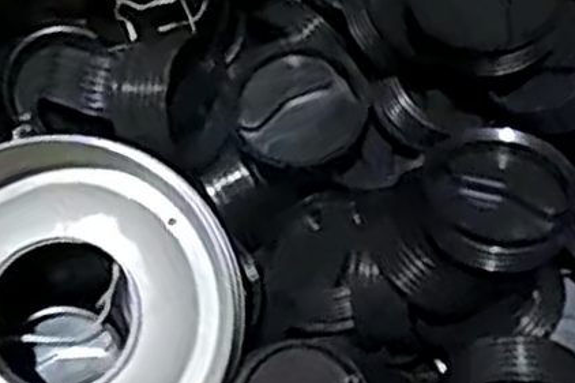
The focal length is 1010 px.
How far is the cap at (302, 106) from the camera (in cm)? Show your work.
Edge pixels: (237, 112), (368, 112)
True size ~ 6.6 cm
Apparent size = 368 - 237 = 131 px
Depth = focal length * true size / apparent size = 1010 * 6.6 / 131 = 50.9 cm
